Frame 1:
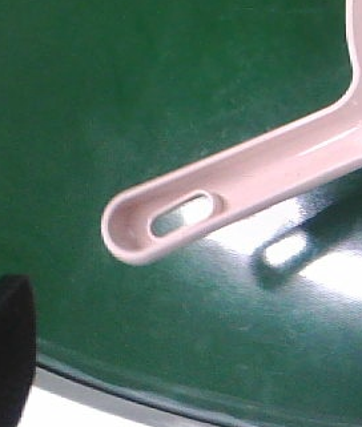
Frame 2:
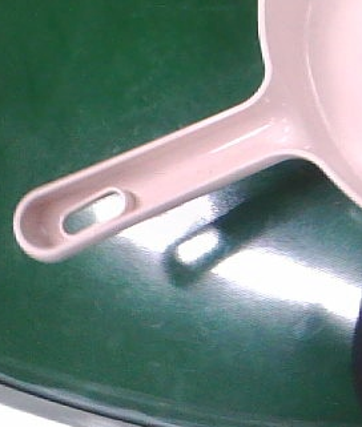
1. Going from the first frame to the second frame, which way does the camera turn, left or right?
right
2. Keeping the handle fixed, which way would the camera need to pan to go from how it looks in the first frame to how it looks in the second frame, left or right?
right
